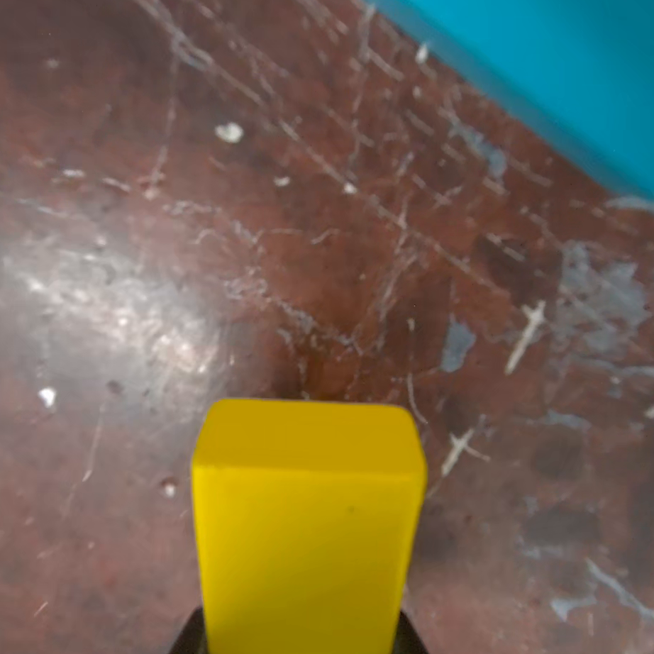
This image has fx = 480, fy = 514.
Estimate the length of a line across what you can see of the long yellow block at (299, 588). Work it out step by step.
True size ≈ 3.0 cm
Edges: (201, 588), (402, 588)
Size in the image = 402 − 201 = 201 px
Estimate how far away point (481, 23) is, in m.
0.054
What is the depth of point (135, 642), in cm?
12.0
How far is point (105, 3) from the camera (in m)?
0.068
